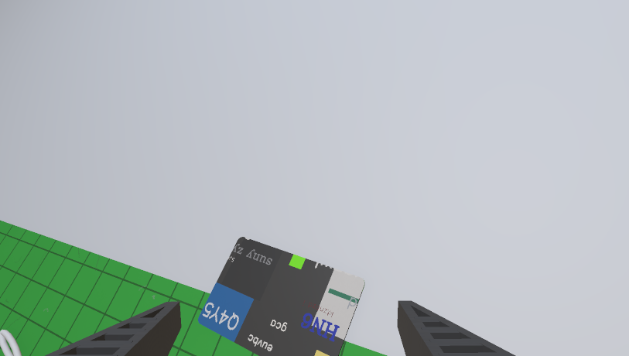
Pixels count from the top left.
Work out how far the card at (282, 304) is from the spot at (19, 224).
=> approx. 27.6 centimeters
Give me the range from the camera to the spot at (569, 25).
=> approx. 22.6 centimeters
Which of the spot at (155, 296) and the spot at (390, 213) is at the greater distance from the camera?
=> the spot at (155, 296)
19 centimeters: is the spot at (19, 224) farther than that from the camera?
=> yes
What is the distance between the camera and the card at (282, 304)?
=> approx. 20.8 centimeters
